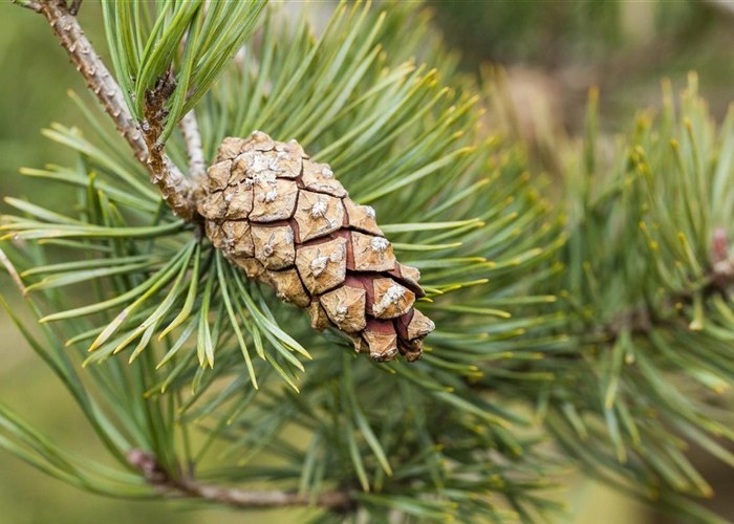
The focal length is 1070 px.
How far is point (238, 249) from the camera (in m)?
0.188
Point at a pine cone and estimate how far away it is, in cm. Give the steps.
Position in the image: (311, 244)
Endpoints: (217, 156), (421, 347)
Apparent span = √((421 - 217)² + (347 - 156)²) = 279 px
Physical span ≈ 4.8 cm
Depth = focal length × physical span / apparent span = 1070 × 4.8 / 279 = 18.4 cm
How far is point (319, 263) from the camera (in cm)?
18.0
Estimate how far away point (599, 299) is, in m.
0.248
